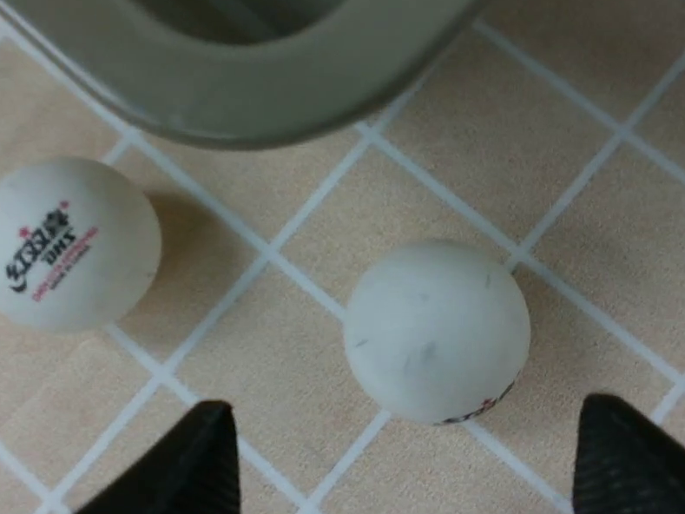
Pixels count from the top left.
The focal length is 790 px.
**Question:** Point column 582, row 220 is how far from point column 477, row 295 (cm)?
**Answer:** 5.1

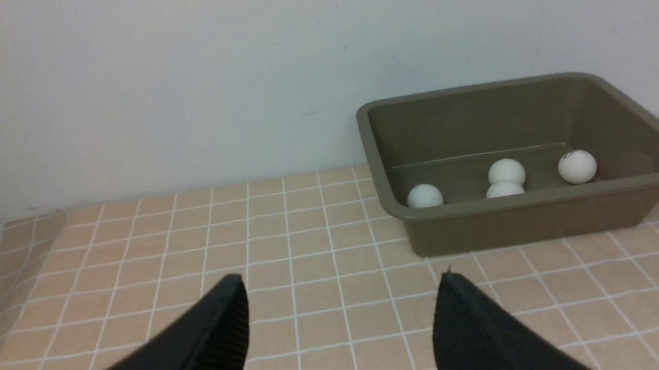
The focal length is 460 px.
**Question:** Point column 475, row 184 is how far from point column 636, row 98 (cm)?
**Answer:** 27.3

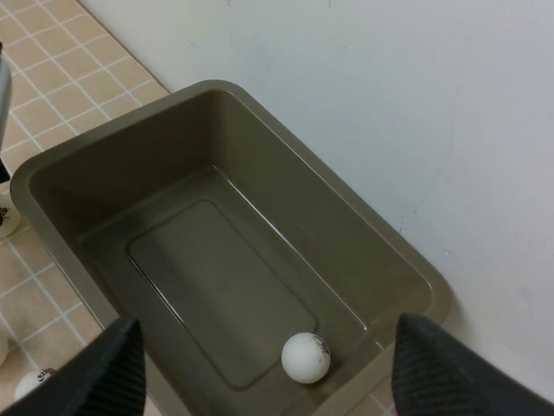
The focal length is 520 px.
**Question:** Point column 193, row 239 is how far from point column 134, row 189 (cm)?
**Answer:** 7.6

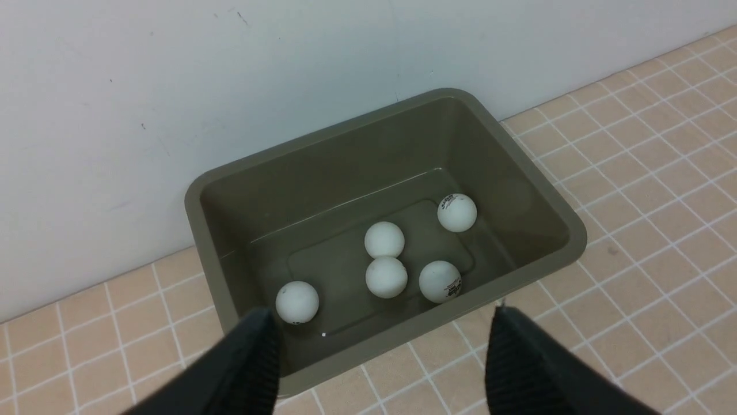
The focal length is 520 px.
**Question:** Point column 311, row 38 is how far from point column 548, row 223 (cm)?
**Answer:** 26.2

